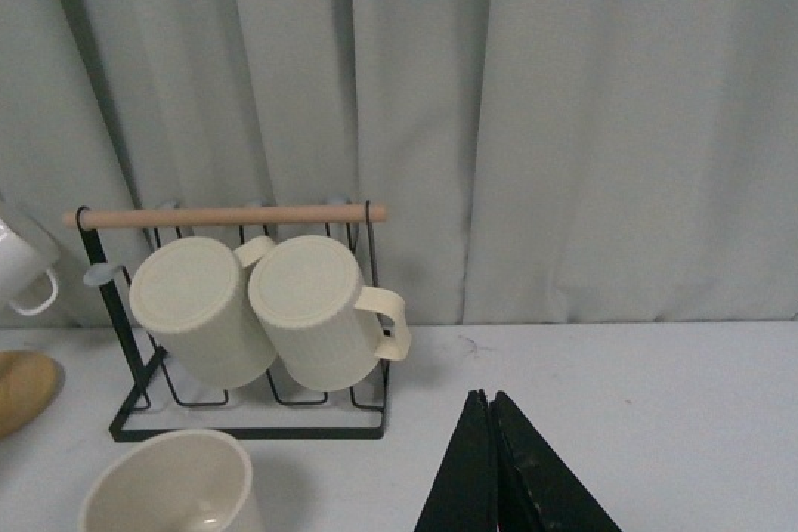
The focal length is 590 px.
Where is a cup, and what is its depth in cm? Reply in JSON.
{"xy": [170, 525], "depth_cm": 39.4}
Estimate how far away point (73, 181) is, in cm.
49.1
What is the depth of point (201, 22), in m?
0.418
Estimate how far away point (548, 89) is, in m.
0.434
